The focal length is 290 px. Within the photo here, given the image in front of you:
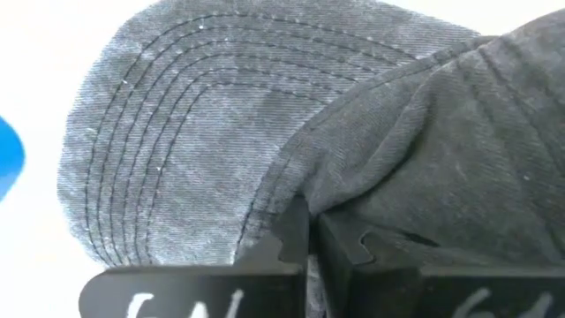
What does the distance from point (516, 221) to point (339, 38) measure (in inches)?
3.08

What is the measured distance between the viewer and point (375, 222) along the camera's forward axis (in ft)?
0.306

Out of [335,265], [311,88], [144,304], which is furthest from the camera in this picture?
[311,88]

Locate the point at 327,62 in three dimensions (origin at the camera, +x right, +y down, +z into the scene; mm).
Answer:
(14, -33, 94)

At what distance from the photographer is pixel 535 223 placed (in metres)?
0.083

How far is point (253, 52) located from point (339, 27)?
3.0 centimetres

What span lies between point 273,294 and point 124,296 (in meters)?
0.018

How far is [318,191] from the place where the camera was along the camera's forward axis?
9.4cm

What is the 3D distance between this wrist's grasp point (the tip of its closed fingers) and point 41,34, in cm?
14.0

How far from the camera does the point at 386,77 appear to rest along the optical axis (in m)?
0.091

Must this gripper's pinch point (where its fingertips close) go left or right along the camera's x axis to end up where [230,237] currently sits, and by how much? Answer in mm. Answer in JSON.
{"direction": "left", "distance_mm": 29}

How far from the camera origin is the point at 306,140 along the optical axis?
94 millimetres

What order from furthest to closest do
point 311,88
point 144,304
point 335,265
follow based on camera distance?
point 311,88
point 335,265
point 144,304

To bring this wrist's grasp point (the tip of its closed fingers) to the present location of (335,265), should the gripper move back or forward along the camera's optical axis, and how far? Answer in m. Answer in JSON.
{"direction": "back", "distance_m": 0.036}

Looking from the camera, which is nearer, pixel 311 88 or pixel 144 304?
pixel 144 304

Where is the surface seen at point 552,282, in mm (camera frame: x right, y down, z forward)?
(32, 14, 34)

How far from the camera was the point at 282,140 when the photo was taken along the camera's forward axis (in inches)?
3.80

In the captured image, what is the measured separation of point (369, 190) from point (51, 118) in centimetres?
14.8

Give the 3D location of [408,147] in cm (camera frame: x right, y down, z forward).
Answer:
(3.9, -0.5, 9.0)

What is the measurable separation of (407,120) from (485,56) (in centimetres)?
3.0

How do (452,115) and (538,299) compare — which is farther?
(452,115)

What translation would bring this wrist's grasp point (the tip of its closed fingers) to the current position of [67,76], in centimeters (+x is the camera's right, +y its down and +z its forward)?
(-10.9, -5.8, 1.9)

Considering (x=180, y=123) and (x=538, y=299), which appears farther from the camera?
(x=180, y=123)

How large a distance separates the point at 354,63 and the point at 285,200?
5.1 cm

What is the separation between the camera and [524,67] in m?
0.081

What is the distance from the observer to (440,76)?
8.9 centimetres

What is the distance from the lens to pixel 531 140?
0.263 feet
